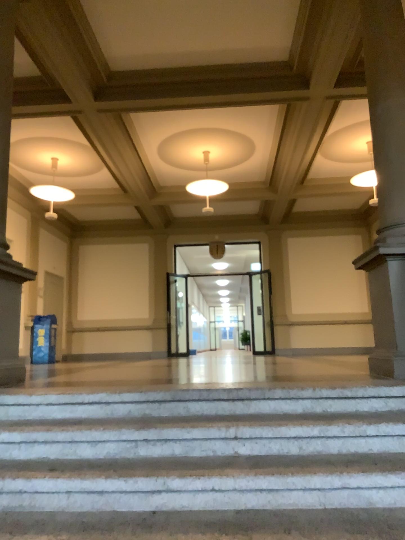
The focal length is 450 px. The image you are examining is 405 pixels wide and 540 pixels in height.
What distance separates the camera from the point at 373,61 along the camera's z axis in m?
3.59

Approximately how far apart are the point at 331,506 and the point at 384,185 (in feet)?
7.44

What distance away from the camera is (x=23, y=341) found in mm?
3555

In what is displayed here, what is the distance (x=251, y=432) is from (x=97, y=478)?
796 millimetres

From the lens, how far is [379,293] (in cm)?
343

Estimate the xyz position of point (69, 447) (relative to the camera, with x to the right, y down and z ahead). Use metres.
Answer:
(-0.69, 0.95, 2.36)

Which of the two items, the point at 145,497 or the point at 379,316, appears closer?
the point at 145,497

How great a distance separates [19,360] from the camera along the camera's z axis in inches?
137

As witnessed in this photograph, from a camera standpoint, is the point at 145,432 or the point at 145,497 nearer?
the point at 145,497

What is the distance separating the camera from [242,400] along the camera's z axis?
2611 mm

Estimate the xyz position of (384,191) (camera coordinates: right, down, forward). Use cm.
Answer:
(134, -53, 332)

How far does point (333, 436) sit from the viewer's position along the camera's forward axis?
2295 mm

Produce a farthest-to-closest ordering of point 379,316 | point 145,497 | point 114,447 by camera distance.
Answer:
point 379,316, point 114,447, point 145,497

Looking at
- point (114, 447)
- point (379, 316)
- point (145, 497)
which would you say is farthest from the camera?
point (379, 316)

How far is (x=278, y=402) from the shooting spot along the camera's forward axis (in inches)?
101

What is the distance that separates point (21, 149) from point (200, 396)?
3247 millimetres

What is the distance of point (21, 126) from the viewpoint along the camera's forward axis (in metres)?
4.33

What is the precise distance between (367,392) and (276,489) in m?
0.93

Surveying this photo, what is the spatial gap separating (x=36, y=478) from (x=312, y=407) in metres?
1.47

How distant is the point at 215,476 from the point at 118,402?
84 centimetres

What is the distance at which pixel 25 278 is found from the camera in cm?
367

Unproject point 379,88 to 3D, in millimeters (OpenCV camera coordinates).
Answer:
(1367, -1348, 3477)
